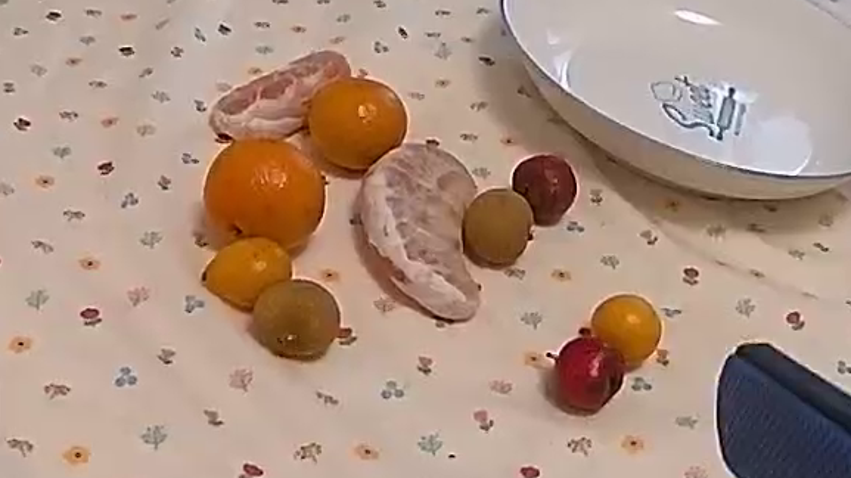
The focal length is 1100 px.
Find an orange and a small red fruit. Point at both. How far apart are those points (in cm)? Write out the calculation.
Orange: pixel (261, 189), depth ≈ 37.9 cm
Small red fruit: pixel (589, 375), depth ≈ 34.1 cm
Gap across the image ≈ 12.2 cm
Depth gap = 37.9 - 34.1 = 3.8 cm
Total distance = √(gap across the image² + depth gap²) = √(12.2² + 3.8²) = 12.8 cm
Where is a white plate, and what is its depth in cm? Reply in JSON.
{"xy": [720, 83], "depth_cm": 54.0}
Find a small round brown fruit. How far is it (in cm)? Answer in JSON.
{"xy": [547, 182], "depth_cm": 42.6}
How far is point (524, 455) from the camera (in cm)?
33.2
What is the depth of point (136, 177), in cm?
41.9
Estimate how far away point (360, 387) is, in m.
0.348
